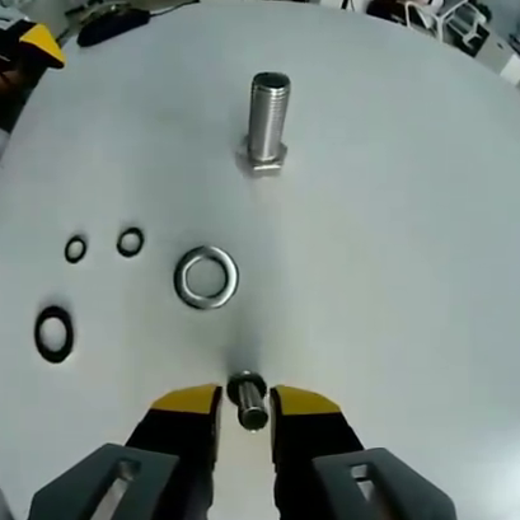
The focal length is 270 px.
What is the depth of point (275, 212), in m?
0.157
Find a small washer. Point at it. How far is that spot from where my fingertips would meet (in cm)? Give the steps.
Where the fingertips would meet: at (241, 393), depth ≈ 12.5 cm
Small washer: at (207, 252), depth ≈ 14.9 cm
Forward = object depth − fingertip depth = 14.9 − 12.5 = 2.4 cm
Right of the fingertips ≈ -1.8 cm
Down from the fingertips ≈ -7.1 cm
Distance = √(forward² + right² + down²) = √(2.4² + (-1.8)² + (-7.1)²) = 7.7 cm
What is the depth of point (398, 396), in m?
0.125
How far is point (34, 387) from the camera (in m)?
0.129
